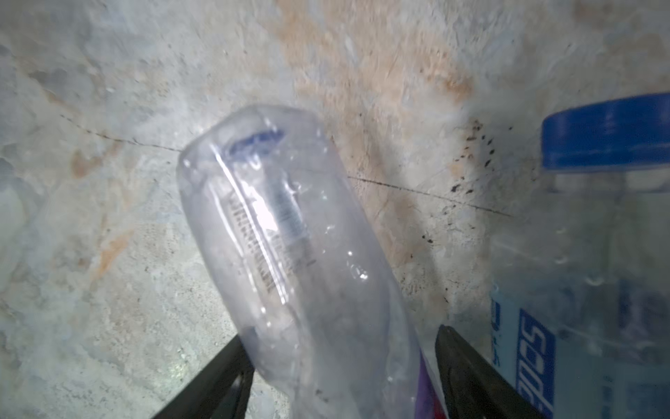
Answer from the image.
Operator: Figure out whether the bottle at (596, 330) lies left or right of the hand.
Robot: Pretty sure it's right.
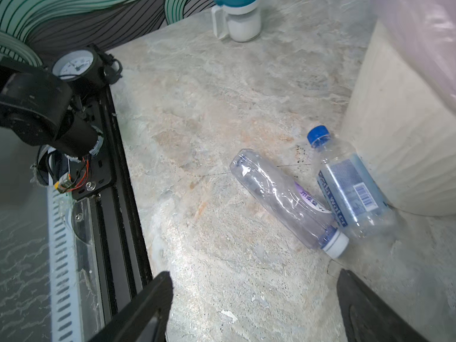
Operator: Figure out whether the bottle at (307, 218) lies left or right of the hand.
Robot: Pretty sure it's right.
